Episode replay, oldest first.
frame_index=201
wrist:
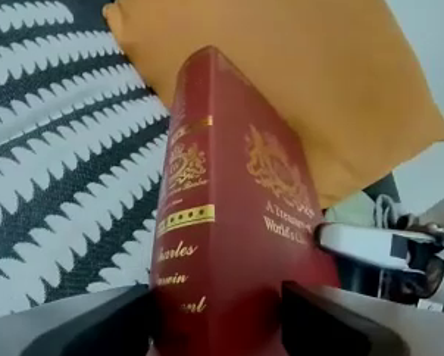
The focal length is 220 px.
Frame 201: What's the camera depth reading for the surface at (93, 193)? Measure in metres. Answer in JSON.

{"value_m": 0.195}

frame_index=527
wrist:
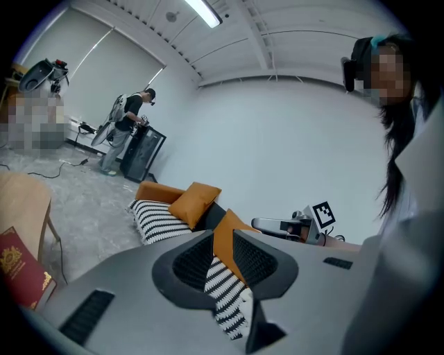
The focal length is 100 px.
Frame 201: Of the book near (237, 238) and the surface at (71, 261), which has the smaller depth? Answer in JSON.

{"value": "book near (237, 238)"}

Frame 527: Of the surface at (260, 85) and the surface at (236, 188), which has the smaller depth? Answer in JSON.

{"value": "surface at (236, 188)"}

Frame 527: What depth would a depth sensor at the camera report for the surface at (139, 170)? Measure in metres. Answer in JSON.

{"value_m": 1.702}

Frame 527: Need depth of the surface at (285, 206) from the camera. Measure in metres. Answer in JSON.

{"value_m": 0.795}

